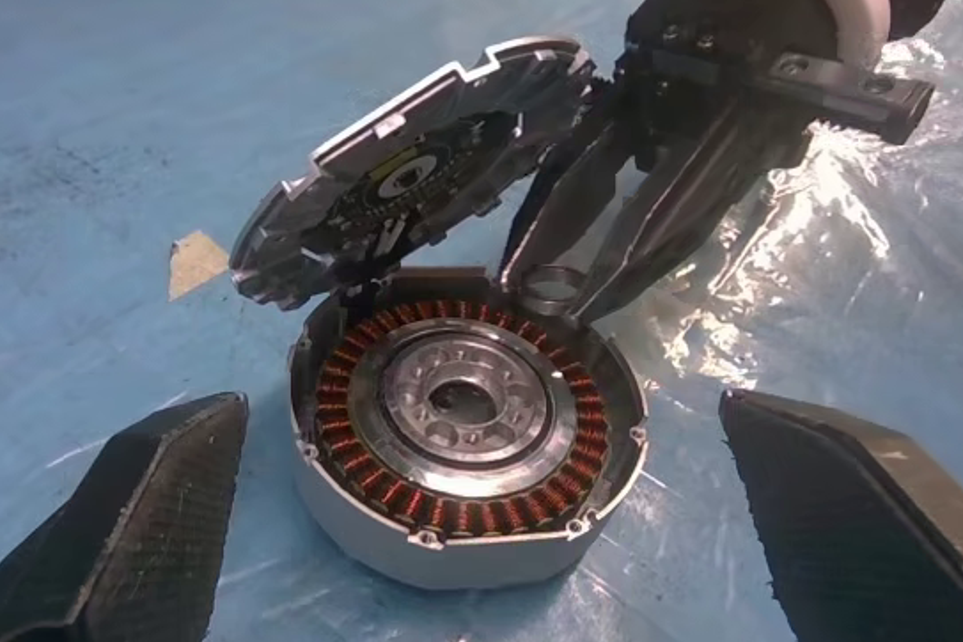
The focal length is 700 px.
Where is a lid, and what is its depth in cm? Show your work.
Pixel: (430, 162)
Endpoints: (236, 286), (590, 59)
Apparent span = √((590 − 236)² + (286 − 59)²) = 421 px
Actual span ≈ 8.6 cm
Depth = focal length × actual span / apparent span = 700 × 8.6 / 421 = 14.3 cm
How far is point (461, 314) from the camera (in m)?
0.193
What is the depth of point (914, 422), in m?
0.233
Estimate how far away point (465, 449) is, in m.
0.165
